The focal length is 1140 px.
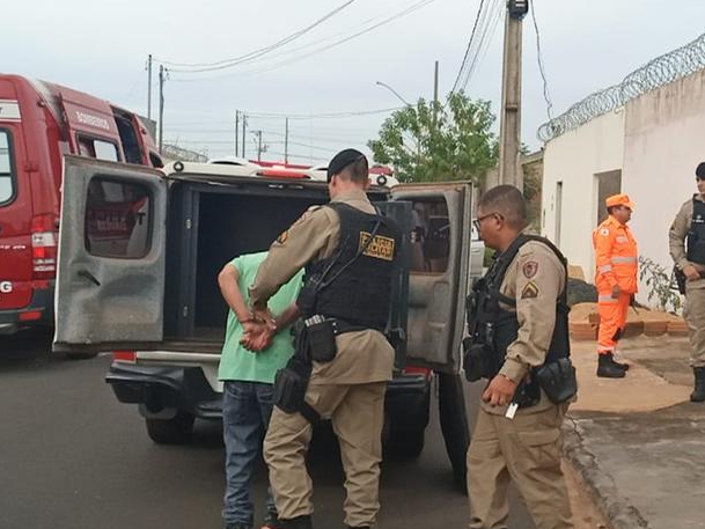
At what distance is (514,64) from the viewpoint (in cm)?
1565

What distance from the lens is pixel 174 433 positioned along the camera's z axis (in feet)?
24.4

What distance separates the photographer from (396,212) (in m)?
5.18

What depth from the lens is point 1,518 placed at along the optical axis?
576 cm

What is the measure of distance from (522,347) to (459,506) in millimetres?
1912

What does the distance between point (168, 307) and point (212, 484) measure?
1038 millimetres

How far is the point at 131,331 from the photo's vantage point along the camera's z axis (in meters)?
6.20

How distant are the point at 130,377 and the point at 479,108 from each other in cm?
3432

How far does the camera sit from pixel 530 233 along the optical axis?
16.0 feet

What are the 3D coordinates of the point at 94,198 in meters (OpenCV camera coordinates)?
(-1.40, -0.36, 6.30)

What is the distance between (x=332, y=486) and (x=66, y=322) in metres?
1.74

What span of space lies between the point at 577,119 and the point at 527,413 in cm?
1661

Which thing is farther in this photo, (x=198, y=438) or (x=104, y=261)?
(x=198, y=438)

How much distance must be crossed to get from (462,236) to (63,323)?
2.10 metres

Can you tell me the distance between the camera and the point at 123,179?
6.25 metres

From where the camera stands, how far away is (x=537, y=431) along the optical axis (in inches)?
180

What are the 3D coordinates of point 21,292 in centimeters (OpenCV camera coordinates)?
(-302, 26, 1065)

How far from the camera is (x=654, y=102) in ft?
48.1

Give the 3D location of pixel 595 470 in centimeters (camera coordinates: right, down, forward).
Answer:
(141, 120, 652)

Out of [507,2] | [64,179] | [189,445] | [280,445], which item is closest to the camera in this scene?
[280,445]

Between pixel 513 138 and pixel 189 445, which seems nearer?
pixel 189 445

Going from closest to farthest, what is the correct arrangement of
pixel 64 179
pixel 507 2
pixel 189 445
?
1. pixel 64 179
2. pixel 189 445
3. pixel 507 2

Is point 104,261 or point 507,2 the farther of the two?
point 507,2
